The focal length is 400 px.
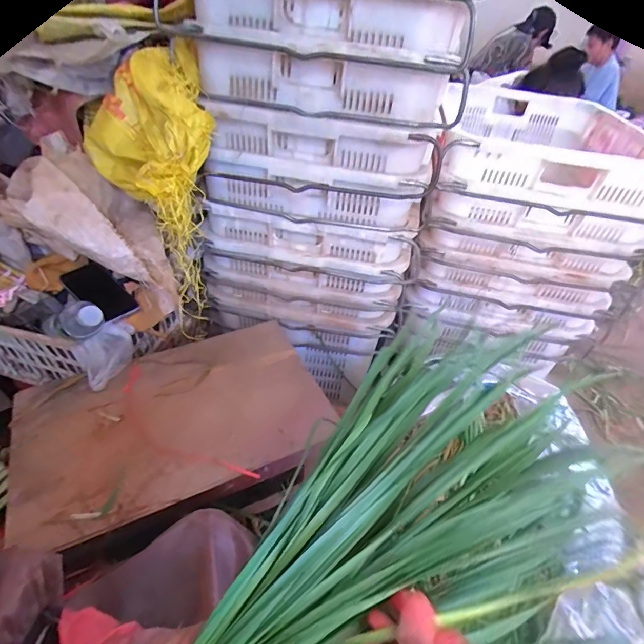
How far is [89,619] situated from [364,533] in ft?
0.760

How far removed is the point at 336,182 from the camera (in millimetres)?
722

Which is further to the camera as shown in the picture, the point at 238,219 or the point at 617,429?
the point at 617,429

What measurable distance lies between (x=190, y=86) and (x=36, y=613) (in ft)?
2.276

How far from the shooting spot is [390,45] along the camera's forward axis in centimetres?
61.4

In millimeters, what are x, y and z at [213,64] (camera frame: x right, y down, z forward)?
(-176, -416, 647)

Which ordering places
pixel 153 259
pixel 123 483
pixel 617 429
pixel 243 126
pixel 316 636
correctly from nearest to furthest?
1. pixel 316 636
2. pixel 123 483
3. pixel 243 126
4. pixel 153 259
5. pixel 617 429

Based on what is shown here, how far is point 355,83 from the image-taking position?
2.069 ft

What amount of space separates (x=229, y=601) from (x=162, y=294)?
1.886 ft

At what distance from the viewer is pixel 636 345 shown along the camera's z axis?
149.6 centimetres

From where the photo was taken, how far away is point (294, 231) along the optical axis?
0.797 metres

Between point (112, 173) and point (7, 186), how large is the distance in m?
0.158

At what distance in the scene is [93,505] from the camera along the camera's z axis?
56.8 centimetres

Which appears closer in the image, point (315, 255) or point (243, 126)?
point (243, 126)

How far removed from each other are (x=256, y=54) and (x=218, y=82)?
0.250ft

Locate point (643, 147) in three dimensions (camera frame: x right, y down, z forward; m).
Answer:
(0.708, -0.383, 0.882)

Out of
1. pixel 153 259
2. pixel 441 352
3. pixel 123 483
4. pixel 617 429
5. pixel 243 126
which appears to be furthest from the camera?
pixel 617 429

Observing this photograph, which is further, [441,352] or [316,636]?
[441,352]

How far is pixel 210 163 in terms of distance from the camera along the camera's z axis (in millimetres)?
724

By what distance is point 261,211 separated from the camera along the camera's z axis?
788 millimetres

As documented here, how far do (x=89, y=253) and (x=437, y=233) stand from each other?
0.687 meters

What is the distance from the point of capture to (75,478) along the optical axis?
1.914 ft

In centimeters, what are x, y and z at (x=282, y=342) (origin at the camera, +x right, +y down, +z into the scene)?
(-8.1, 4.2, 81.8)
